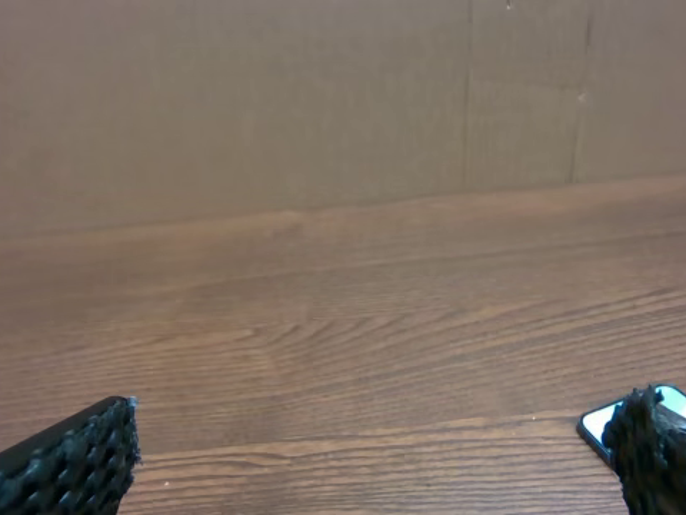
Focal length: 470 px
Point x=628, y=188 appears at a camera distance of 0.582 meters.
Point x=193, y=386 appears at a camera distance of 0.354 meters.
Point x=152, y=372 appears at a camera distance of 0.373 meters.
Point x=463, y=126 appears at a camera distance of 0.579 meters.
